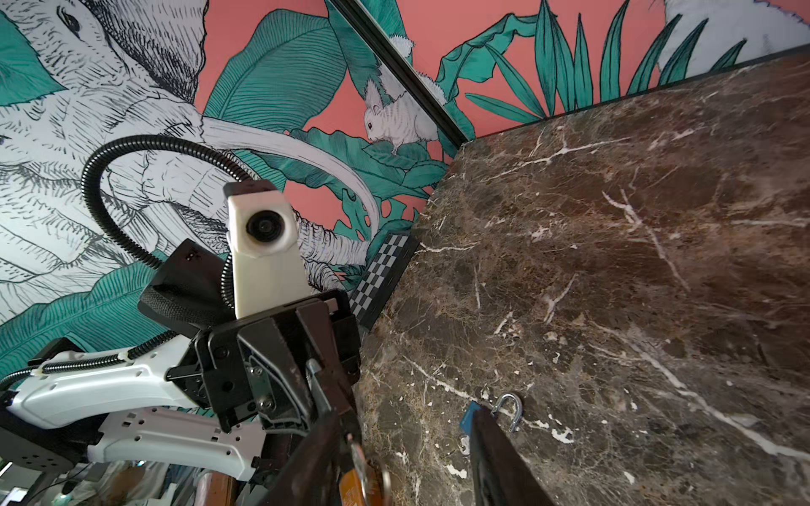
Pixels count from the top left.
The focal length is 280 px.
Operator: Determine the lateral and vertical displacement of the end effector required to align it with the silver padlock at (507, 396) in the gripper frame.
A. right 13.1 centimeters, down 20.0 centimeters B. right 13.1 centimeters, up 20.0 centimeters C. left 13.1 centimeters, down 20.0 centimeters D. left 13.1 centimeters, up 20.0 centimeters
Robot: A.
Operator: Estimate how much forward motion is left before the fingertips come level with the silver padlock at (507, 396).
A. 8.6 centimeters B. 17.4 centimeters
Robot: B.
